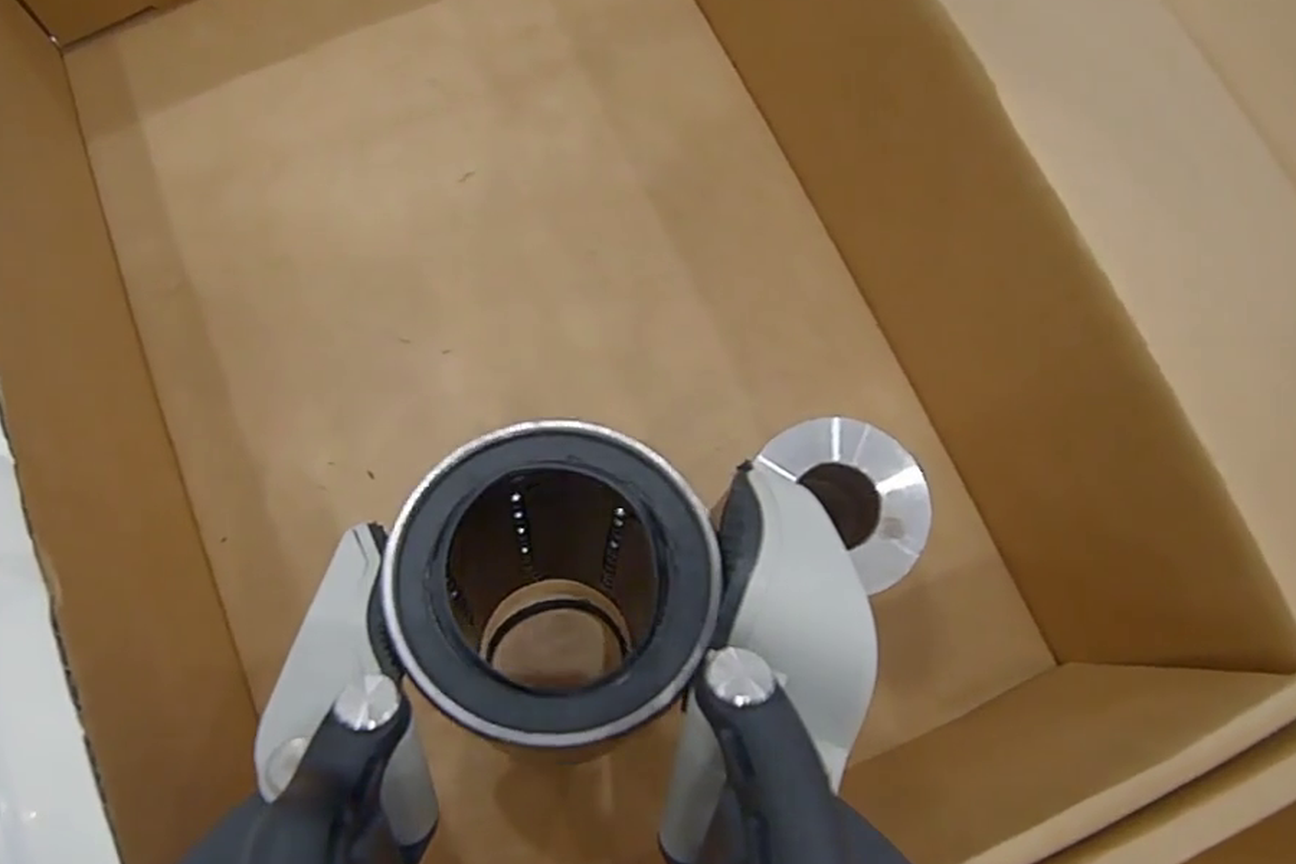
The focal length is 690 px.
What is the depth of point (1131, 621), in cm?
15.1
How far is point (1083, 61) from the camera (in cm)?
15.8
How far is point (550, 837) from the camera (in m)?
0.175
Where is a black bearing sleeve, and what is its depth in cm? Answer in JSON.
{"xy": [687, 578], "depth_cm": 10.6}
